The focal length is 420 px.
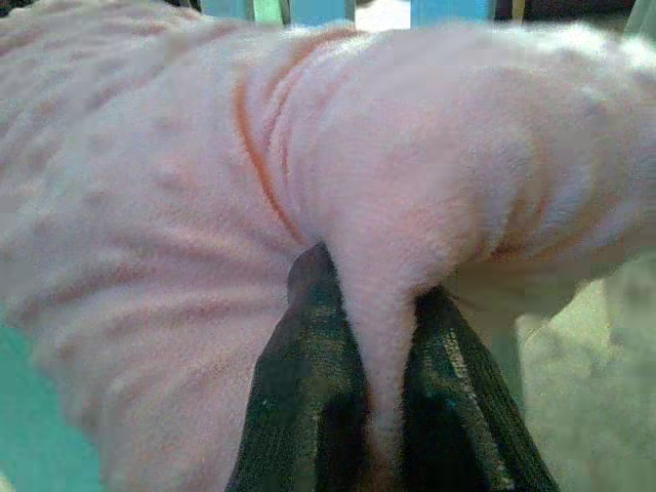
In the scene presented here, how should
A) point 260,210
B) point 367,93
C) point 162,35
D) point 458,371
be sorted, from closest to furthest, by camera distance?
point 458,371, point 367,93, point 260,210, point 162,35

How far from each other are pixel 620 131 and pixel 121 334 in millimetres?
122

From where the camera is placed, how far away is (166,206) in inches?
4.32

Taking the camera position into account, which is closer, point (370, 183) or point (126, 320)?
point (370, 183)

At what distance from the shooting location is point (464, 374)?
0.059 metres

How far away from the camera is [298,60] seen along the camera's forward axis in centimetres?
11.6

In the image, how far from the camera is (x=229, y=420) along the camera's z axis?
89 mm

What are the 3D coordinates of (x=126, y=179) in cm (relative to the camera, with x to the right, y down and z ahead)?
(-5.5, -1.8, 11.4)

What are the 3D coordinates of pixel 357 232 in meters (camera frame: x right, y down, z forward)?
(0.005, -0.002, 0.068)

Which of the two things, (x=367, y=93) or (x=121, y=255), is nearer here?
(x=367, y=93)

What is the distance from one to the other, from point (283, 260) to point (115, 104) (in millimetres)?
81

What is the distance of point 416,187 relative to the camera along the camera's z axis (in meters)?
0.067

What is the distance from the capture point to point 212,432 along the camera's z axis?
0.288ft

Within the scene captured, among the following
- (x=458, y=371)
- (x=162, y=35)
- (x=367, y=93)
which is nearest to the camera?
(x=458, y=371)

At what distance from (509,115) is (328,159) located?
3.4cm

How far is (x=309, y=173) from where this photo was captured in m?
0.092

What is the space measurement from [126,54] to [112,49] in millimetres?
14

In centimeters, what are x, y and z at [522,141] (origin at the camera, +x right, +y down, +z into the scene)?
(3.4, -1.8, 7.1)

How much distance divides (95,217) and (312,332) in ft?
0.272

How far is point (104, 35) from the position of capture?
0.185m

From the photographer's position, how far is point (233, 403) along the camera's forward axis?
91 mm

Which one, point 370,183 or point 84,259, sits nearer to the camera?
point 370,183

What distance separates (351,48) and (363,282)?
0.071 meters
